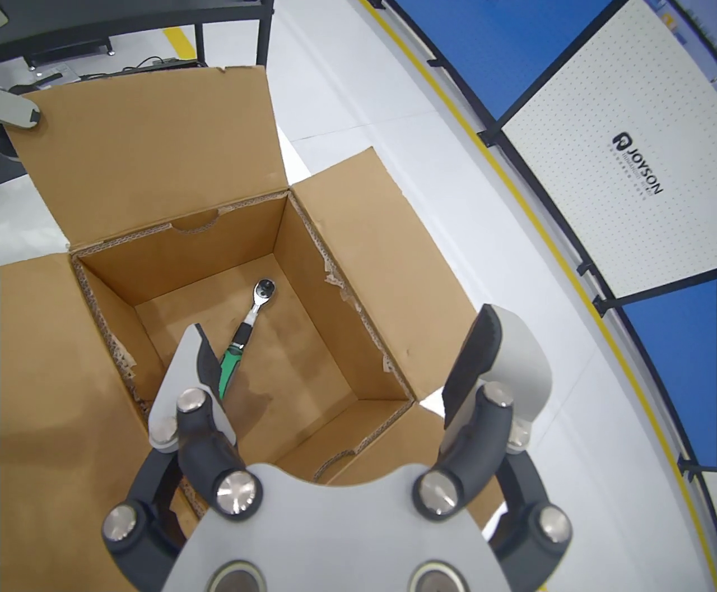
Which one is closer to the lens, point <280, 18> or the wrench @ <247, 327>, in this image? The wrench @ <247, 327>
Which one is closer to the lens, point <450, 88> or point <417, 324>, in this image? Point <417, 324>
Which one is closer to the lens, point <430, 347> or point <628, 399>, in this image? Point <430, 347>
